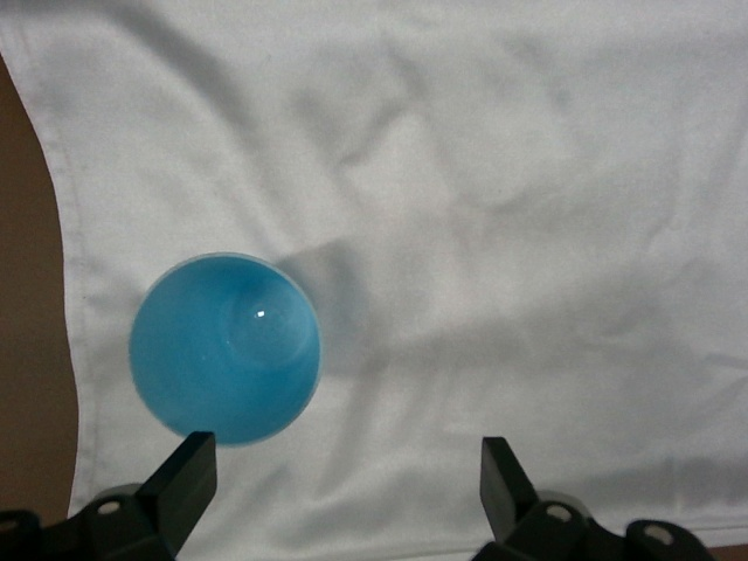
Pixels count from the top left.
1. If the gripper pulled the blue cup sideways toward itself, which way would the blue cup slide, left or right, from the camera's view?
right
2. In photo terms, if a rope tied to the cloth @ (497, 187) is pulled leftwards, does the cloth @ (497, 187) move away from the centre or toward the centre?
toward the centre
